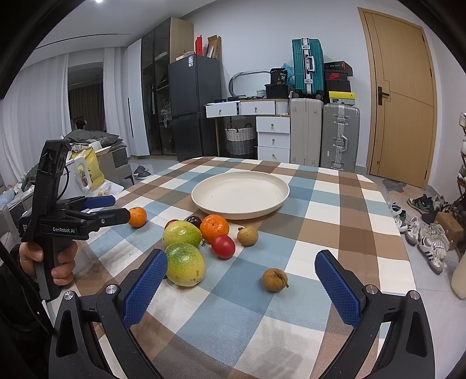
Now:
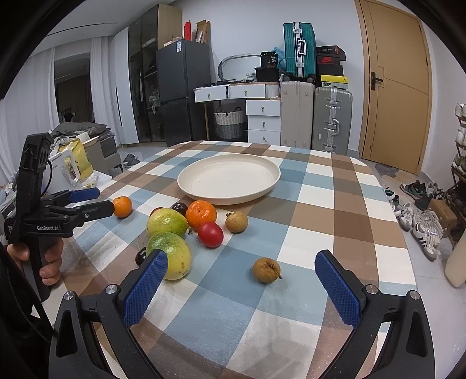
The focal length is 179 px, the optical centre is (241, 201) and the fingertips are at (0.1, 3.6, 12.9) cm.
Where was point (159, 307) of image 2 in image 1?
[171, 311]
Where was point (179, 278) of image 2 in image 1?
[193, 285]
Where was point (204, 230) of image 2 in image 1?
[217, 242]
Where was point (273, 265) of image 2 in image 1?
[281, 275]
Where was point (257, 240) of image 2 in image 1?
[267, 253]
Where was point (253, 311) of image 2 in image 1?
[261, 316]
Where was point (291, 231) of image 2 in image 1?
[298, 245]
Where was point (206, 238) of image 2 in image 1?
[219, 250]
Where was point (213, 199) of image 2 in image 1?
[225, 213]
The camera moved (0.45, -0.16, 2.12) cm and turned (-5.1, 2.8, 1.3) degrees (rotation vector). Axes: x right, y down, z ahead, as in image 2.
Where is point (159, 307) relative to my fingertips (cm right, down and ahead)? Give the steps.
Same point in image 1: (171, 311)
Lens distortion: large, but it has little effect on this depth
Without the rotation = (171, 311) rotated by (5.1, -2.8, -1.3) degrees = (167, 294)
Parallax in y = 294 − 307 = -13 px
Pixels from centre = 294 − 201 = 93 px
Depth = (focal length × move down − pixels from centre × move ahead) / parallax = (179 × (-0.16) − 93 × 2.12) / (-13) = (-28.64 − 197.16) / (-13) = -225.8 / (-13) = 17.4 cm
Right of the camera ≈ -10.1 cm
Down from the camera ≈ 12.9 cm
From the fingertips = (right, down, depth) − fingertips = (-10.1, 12.9, 17.4) − (0.1, 3.6, 12.9) = (-10.2, 9.3, 4.5) cm
Is that point where the fingertips would close? no
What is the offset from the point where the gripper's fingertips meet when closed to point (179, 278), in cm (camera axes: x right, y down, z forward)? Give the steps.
Same point in image 1: (193, 285)
Lens distortion: too large to triangulate
Depth ≈ 19.6 cm
Right of the camera ≈ -7.7 cm
Down from the camera ≈ 9.4 cm
From the fingertips = (right, down, depth) − fingertips = (-7.7, 9.4, 19.6) − (0.1, 3.6, 12.9) = (-7.8, 5.8, 6.7) cm
Is that point where the fingertips would close? no
